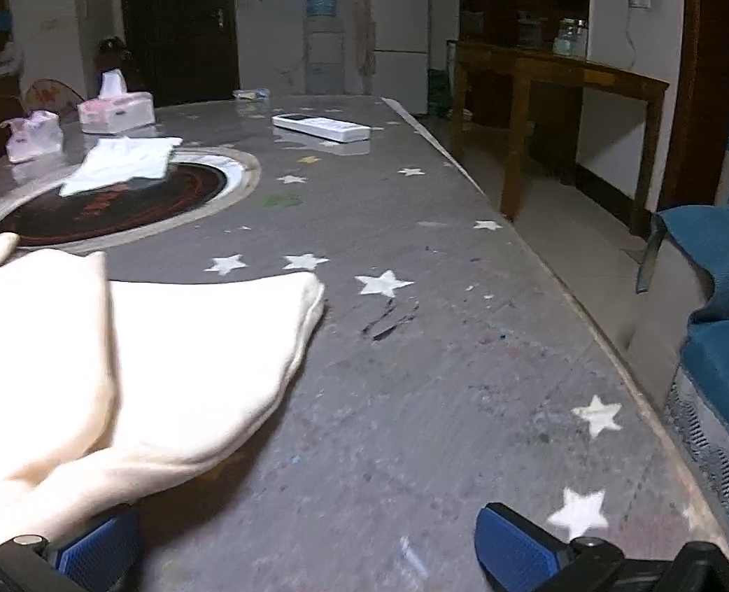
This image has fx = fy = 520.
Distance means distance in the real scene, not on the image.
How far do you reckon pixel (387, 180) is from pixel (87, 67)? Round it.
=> 417 cm.
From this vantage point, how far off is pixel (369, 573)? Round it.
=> 13 cm.
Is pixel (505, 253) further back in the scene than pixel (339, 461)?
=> Yes.
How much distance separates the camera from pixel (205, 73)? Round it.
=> 436 cm.
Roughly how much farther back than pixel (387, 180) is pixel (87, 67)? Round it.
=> 304 cm.
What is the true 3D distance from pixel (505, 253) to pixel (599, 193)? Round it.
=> 269 cm.
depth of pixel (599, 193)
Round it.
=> 266 cm.
